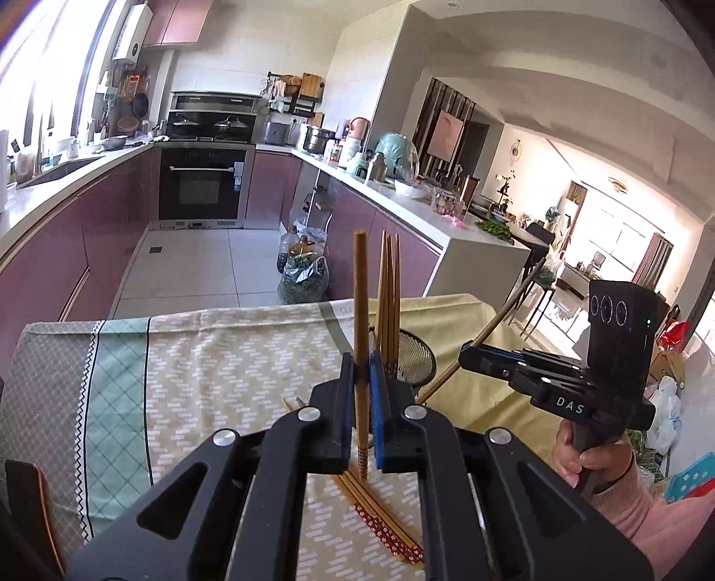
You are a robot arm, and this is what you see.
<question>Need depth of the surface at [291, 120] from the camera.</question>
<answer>About 2.33 metres from the camera.</answer>
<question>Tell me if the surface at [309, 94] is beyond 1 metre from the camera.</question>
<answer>yes</answer>
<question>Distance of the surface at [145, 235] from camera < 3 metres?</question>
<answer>yes</answer>
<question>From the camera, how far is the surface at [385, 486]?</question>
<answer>0.23 metres from the camera.</answer>
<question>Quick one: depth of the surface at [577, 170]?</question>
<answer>It's about 4.40 metres away.</answer>
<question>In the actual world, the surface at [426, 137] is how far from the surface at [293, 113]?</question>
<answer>Best guess: 1.81 metres.</answer>
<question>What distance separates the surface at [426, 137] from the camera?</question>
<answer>The surface at [426, 137] sits about 3.20 metres away.</answer>
